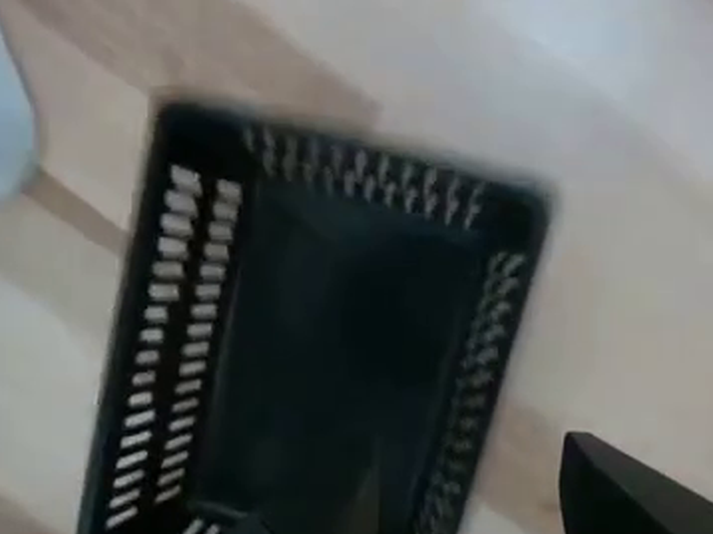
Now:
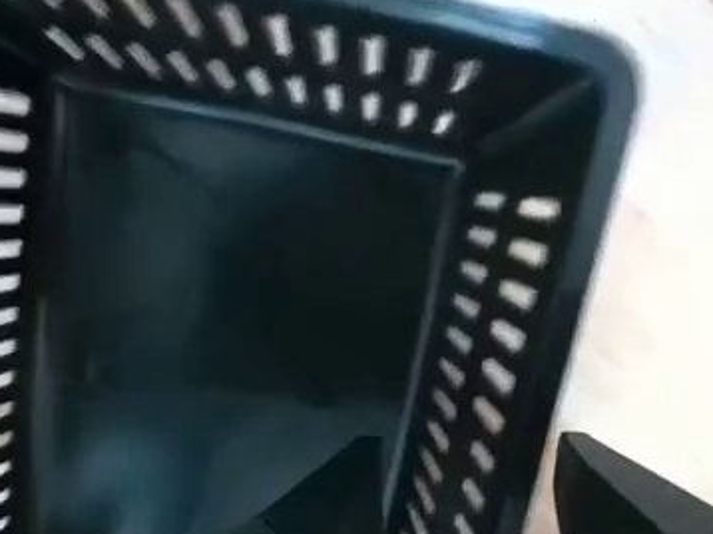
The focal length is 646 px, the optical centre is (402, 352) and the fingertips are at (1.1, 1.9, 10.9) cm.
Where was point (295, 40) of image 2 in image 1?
[390, 166]
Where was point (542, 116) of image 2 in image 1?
[517, 219]
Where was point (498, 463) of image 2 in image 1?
[478, 422]
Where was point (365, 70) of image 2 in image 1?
[426, 183]
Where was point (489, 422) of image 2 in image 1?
[478, 392]
